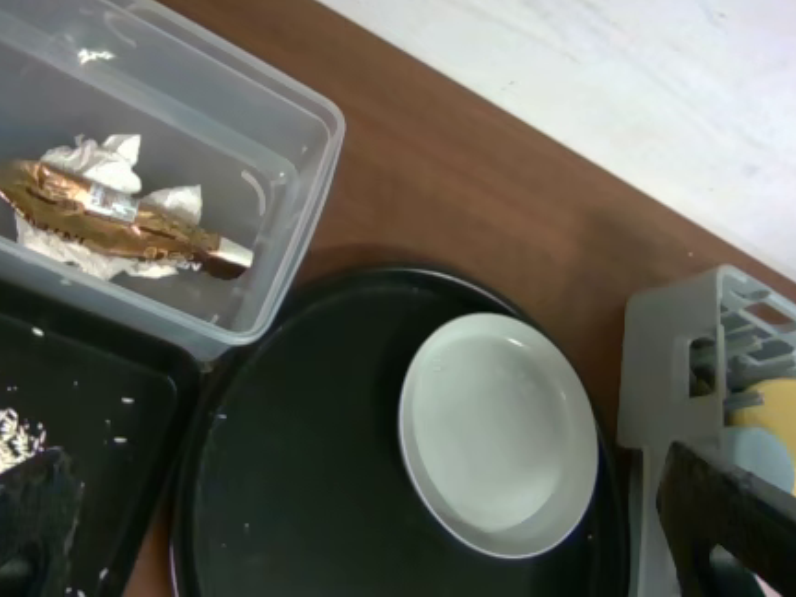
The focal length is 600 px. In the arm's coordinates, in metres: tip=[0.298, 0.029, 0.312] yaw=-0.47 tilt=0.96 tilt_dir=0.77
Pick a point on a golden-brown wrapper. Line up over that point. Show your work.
Golden-brown wrapper: at (118, 225)
Spot straight below the gripper: (154, 522)
Gap right in the image ≈ -0.052 m
Gap up in the image ≈ 0.170 m
Image right, in the arm's axes = (cos(yaw), sin(yaw)) = (cos(-0.47), sin(-0.47)) = (0.892, -0.453)
Image up, in the arm's axes = (-sin(yaw), cos(yaw)) = (0.453, 0.892)
Move = gap right × image right + gap up × image up = -0.052 × (0.892, -0.453) + 0.170 × (0.453, 0.892) = (0.031, 0.175) m
Target = tip + move = (0.298, 0.029) + (0.031, 0.175) = (0.329, 0.204) m
Length of the move = √(0.031² + 0.175²) = 0.178 m
Lined up to begin with (within 0.02 m)? 0.178 ≥ 0.02, so no
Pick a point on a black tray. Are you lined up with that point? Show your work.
Black tray: at (303, 522)
Spot straight below the gripper: (154, 522)
Gap right in the image ≈ 0.099 m
Gap up in the image ≈ 0.002 m
Image right, in the arm's axes = (cos(yaw), sin(yaw)) = (cos(-0.47), sin(-0.47)) = (0.892, -0.453)
Image up, in the arm's axes = (-sin(yaw), cos(yaw)) = (0.453, 0.892)
Move = gap right × image right + gap up × image up = 0.099 × (0.892, -0.453) + 0.002 × (0.453, 0.892) = (0.089, -0.043) m
Target = tip + move = (0.298, 0.029) + (0.089, -0.043) = (0.387, -0.014) m
Length of the move = √(0.089² + (-0.043)²) = 0.099 m
Lined up (within 0.02 m)? 0.099 ≥ 0.02, so no
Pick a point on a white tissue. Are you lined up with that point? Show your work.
White tissue: at (102, 163)
Spot straight below the gripper: (154, 522)
Gap right in the image ≈ -0.068 m
Gap up in the image ≈ 0.209 m
Image right, in the arm's axes = (cos(yaw), sin(yaw)) = (cos(-0.47), sin(-0.47)) = (0.892, -0.453)
Image up, in the arm's axes = (-sin(yaw), cos(yaw)) = (0.453, 0.892)
Move = gap right × image right + gap up × image up = -0.068 × (0.892, -0.453) + 0.209 × (0.453, 0.892) = (0.034, 0.217) m
Target = tip + move = (0.298, 0.029) + (0.034, 0.217) = (0.332, 0.246) m
Length of the move = √(0.034² + 0.217²) = 0.220 m
Lined up (within 0.02 m)? 0.220 ≥ 0.02, so no
